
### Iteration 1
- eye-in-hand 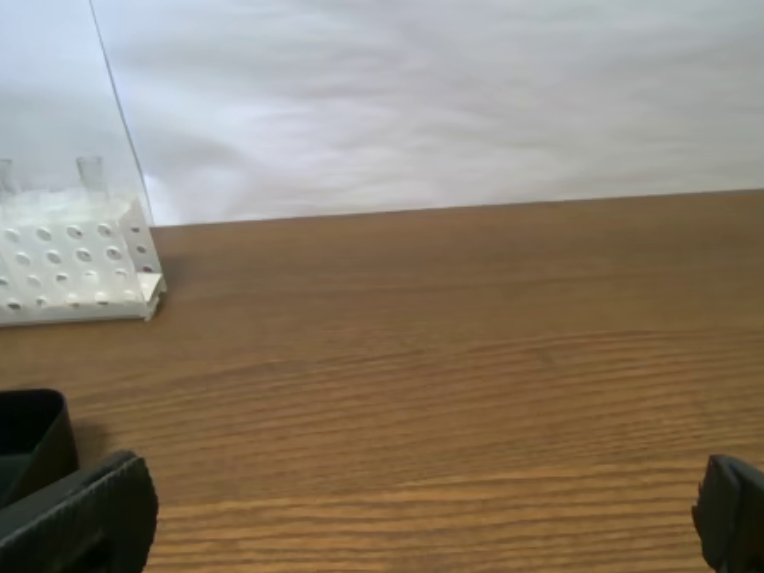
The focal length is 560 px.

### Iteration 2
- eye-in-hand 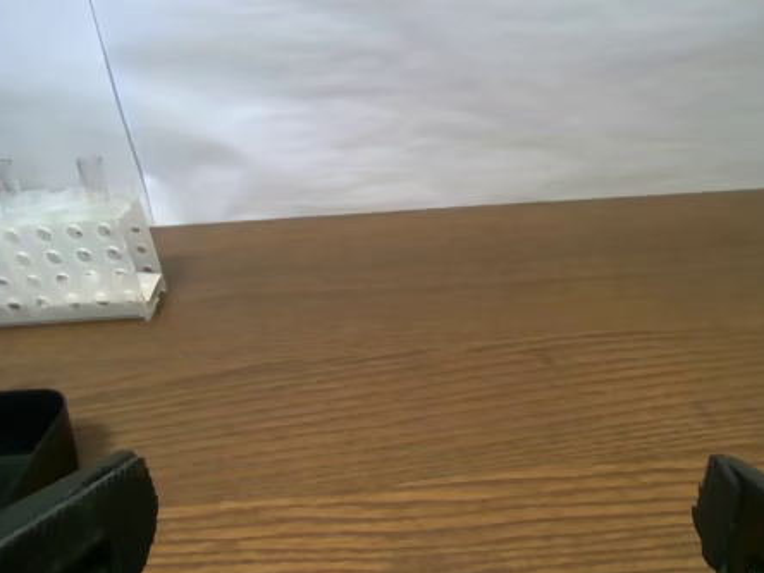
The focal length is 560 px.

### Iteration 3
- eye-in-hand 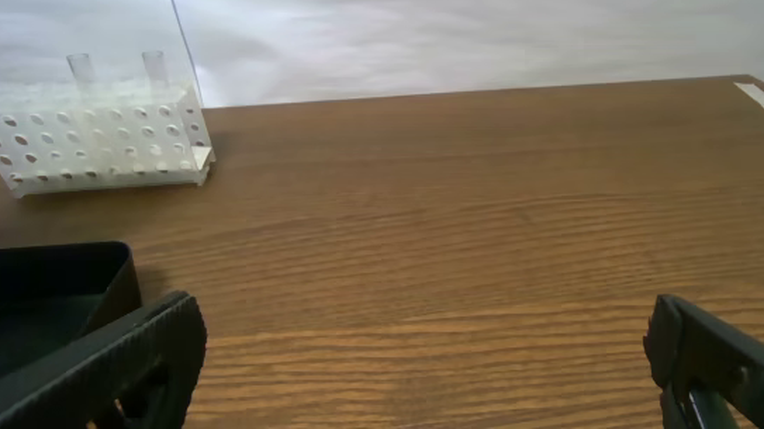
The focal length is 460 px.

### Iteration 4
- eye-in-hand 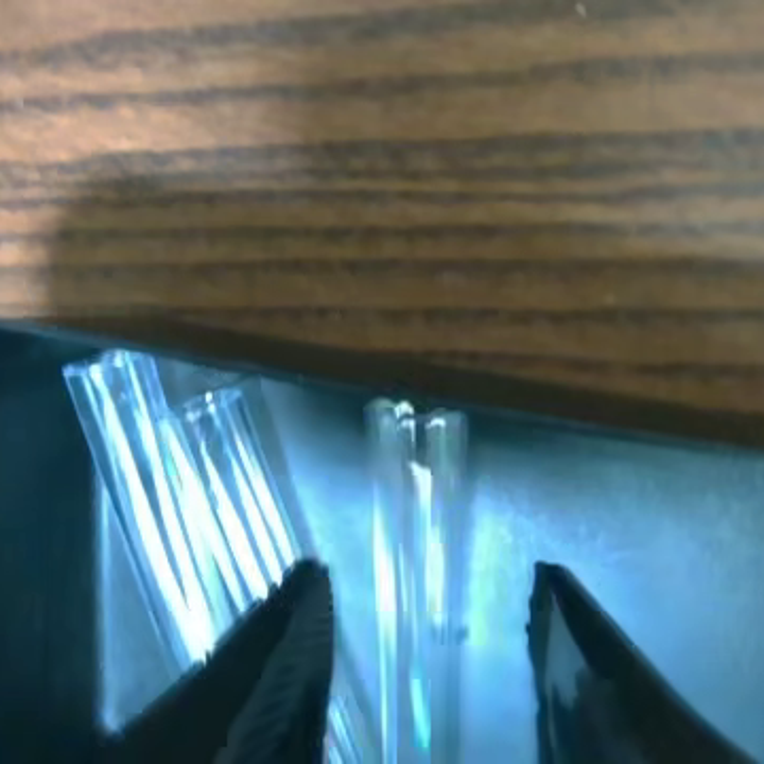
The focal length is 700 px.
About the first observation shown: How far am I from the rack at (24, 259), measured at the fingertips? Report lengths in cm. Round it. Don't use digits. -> Forty-five centimetres
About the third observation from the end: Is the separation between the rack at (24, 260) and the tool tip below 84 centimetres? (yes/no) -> Yes
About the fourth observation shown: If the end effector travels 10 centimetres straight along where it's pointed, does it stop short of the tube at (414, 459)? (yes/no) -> No
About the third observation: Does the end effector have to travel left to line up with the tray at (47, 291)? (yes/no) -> Yes
